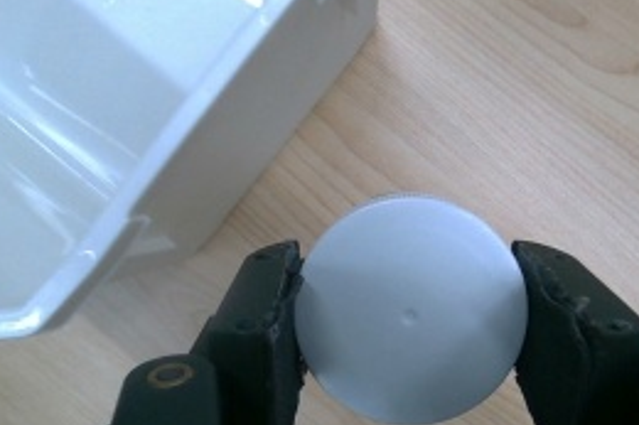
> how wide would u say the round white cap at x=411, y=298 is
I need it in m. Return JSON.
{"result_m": 0.040}
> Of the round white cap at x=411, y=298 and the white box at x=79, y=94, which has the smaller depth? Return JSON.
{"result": "round white cap"}
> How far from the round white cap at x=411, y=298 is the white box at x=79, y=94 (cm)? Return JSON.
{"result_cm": 23.6}
